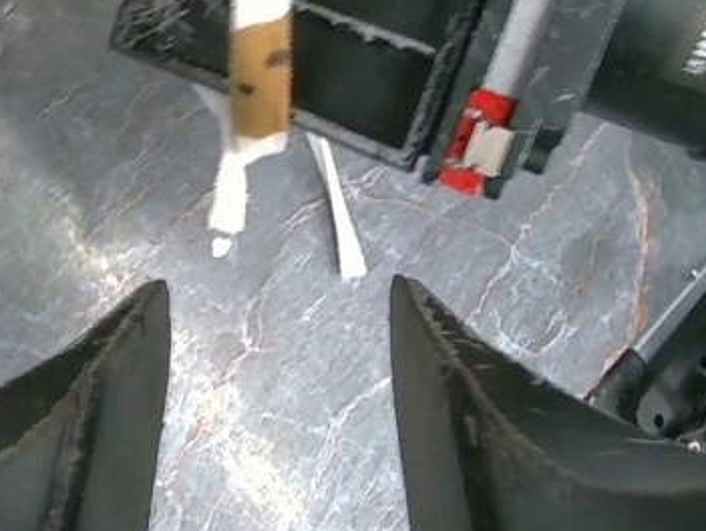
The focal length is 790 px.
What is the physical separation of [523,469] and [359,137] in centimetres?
10.3

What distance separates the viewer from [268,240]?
0.28 m

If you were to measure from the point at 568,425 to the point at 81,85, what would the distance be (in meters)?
0.20

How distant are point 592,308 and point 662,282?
0.05 meters

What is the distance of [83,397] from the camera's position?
0.298 ft

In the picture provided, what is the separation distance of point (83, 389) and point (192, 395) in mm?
171

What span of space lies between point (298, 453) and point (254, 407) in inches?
0.96

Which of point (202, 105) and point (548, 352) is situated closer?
point (202, 105)

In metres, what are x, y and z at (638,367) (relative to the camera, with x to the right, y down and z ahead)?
(0.127, 0.045, 0.368)

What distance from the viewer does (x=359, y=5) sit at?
0.17 metres

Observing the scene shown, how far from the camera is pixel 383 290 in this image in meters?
0.30

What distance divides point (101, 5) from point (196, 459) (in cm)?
15.2

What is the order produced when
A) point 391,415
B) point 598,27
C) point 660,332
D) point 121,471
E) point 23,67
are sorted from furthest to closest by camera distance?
point 660,332 > point 391,415 > point 23,67 > point 598,27 > point 121,471

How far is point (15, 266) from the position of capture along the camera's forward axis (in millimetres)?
232

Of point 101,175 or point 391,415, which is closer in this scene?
point 101,175

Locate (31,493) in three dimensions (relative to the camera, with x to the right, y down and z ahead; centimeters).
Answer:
(-2.8, 2.0, 6.7)

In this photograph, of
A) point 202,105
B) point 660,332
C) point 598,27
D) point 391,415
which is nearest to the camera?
point 598,27

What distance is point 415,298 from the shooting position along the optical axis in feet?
0.45

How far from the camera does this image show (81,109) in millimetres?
242

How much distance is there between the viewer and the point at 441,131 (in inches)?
5.91

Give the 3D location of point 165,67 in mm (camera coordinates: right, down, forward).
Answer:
(-43, -46, 177)

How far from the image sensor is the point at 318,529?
28.5cm

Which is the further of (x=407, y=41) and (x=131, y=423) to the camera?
(x=407, y=41)
